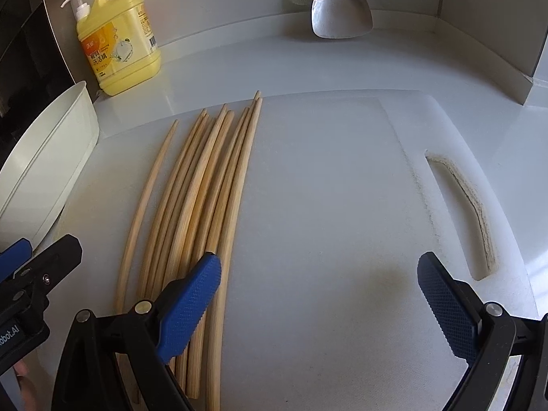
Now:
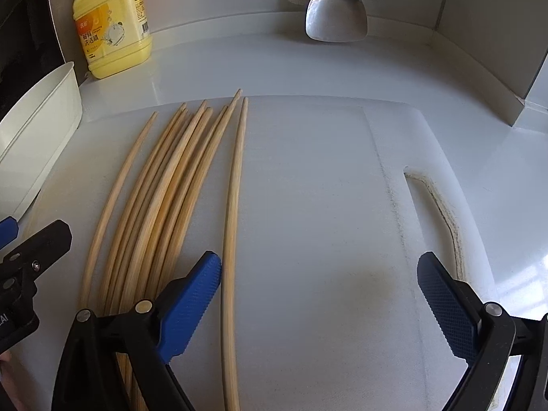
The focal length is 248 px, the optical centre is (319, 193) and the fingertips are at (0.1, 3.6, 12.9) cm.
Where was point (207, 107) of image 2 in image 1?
[228, 111]
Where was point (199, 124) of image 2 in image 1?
[223, 127]
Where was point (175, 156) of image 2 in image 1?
[203, 158]
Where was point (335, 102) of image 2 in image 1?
[351, 94]
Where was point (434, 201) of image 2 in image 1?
[457, 181]
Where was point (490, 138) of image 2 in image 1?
[503, 118]
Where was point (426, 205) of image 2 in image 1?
[449, 186]
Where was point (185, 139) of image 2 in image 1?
[210, 141]
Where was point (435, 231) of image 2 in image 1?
[460, 210]
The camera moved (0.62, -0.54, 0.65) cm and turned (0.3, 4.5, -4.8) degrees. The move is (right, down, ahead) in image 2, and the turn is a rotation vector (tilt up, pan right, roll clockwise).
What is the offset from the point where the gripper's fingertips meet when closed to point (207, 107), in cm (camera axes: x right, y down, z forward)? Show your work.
Same point in image 1: (228, 111)
Lens distortion: too large to triangulate
Estimated depth ~ 18.3 cm
Right of the camera ~ -9.4 cm
Down from the camera ~ -7.2 cm
Offset = (right, down, depth) - fingertips = (-9.4, -7.2, 18.3) - (0.1, 3.6, 12.9) = (-9.5, -10.8, 5.4) cm
Between the fingers? no
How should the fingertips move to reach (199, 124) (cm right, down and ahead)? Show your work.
Same point in image 1: (223, 127)
Lens distortion: too large to triangulate
Estimated depth ~ 16.8 cm
Right of the camera ~ -9.1 cm
Down from the camera ~ -5.2 cm
Offset = (right, down, depth) - fingertips = (-9.1, -5.2, 16.8) - (0.1, 3.6, 12.9) = (-9.2, -8.8, 3.9) cm
Between the fingers? no
